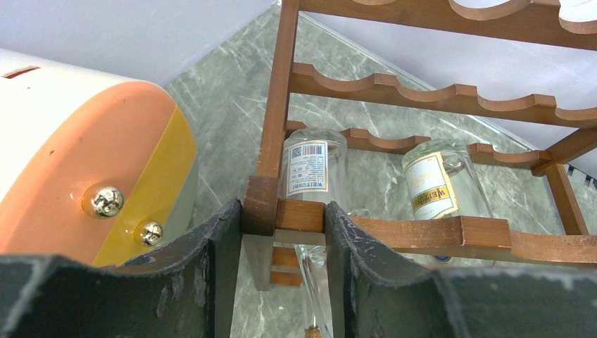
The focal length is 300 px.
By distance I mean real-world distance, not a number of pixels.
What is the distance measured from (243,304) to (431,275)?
361 mm

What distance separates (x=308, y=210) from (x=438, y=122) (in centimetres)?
44.3

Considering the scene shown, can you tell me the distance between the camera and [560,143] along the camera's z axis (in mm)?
427

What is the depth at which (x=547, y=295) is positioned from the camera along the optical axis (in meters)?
0.032

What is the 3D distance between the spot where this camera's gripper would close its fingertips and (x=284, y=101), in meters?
0.070

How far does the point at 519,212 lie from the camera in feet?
1.454

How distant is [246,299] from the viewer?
362mm

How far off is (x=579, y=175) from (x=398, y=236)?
545 mm

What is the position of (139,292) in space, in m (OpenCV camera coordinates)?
(-0.026, 0.020, 0.049)

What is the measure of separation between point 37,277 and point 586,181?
696mm

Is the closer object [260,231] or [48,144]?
[260,231]

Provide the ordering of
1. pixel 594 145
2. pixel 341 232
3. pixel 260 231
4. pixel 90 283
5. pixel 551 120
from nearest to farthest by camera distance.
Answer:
pixel 90 283
pixel 341 232
pixel 260 231
pixel 551 120
pixel 594 145

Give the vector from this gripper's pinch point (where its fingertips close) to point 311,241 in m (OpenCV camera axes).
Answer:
(0.013, 0.018, 0.001)

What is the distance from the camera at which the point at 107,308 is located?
0.152 ft

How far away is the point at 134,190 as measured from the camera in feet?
0.753

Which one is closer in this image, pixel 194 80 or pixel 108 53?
pixel 108 53

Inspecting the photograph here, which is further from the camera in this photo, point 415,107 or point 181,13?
point 181,13

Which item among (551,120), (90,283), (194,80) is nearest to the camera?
(90,283)

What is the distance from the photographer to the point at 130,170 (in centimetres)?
22.0

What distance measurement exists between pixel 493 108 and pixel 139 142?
37.5cm

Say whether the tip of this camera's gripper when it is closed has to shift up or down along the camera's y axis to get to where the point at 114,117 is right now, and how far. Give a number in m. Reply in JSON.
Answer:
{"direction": "up", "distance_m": 0.052}

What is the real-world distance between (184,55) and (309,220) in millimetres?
459

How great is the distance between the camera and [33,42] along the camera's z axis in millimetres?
318

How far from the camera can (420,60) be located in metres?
0.564

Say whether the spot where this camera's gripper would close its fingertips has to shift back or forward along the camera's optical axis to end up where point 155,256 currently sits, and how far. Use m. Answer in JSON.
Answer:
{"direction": "back", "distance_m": 0.068}

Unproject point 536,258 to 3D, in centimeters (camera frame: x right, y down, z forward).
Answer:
(12.4, 4.6, 15.6)

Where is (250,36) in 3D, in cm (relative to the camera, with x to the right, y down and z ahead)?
(-8.7, -24.6, 55.6)
